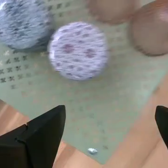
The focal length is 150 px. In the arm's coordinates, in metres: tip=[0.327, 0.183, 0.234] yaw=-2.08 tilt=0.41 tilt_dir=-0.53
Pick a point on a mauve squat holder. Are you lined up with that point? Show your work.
Mauve squat holder: at (78, 50)
Where the gripper would land: (105, 104)
Offset right in the image ≈ -0.029 m
Offset up in the image ≈ 0.057 m
Image right, in the arm's axes = (cos(yaw), sin(yaw)) = (cos(-2.08), sin(-2.08)) = (-0.487, -0.873)
Image up, in the arm's axes = (-sin(yaw), cos(yaw)) = (0.873, -0.487)
Move = offset right * image right + offset up * image up = -0.029 * (-0.487, -0.873) + 0.057 * (0.873, -0.487) = (0.064, -0.002) m
Target = tip + move = (0.327, 0.183) + (0.064, -0.002) = (0.391, 0.181) m
Length of the move = sqrt(0.064^2 + (-0.002)^2) = 0.064 m
Lined up (within 0.02 m)? 0.064 >= 0.02, so no
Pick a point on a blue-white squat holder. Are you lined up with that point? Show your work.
Blue-white squat holder: at (22, 23)
Where the gripper would land: (105, 104)
Offset right in the image ≈ -0.088 m
Offset up in the image ≈ 0.086 m
Image right, in the arm's axes = (cos(yaw), sin(yaw)) = (cos(-2.08), sin(-2.08)) = (-0.487, -0.873)
Image up, in the arm's axes = (-sin(yaw), cos(yaw)) = (0.873, -0.487)
Move = offset right * image right + offset up * image up = -0.088 * (-0.487, -0.873) + 0.086 * (0.873, -0.487) = (0.118, 0.035) m
Target = tip + move = (0.327, 0.183) + (0.118, 0.035) = (0.445, 0.218) m
Length of the move = sqrt(0.118^2 + 0.035^2) = 0.123 m
Lined up (within 0.02 m)? 0.123 >= 0.02, so no
